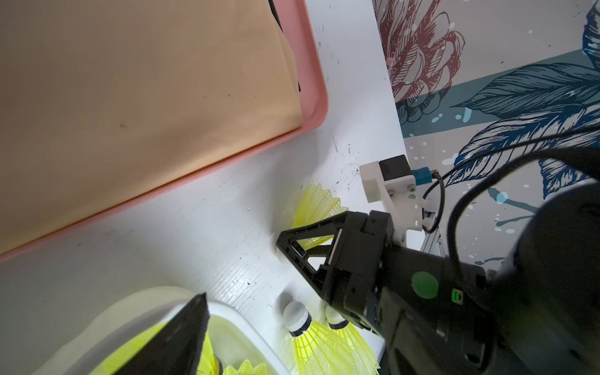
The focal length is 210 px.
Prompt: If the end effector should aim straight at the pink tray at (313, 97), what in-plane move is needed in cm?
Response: right by 2.0, up by 6.0

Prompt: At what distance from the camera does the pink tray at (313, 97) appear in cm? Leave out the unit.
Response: 25.3

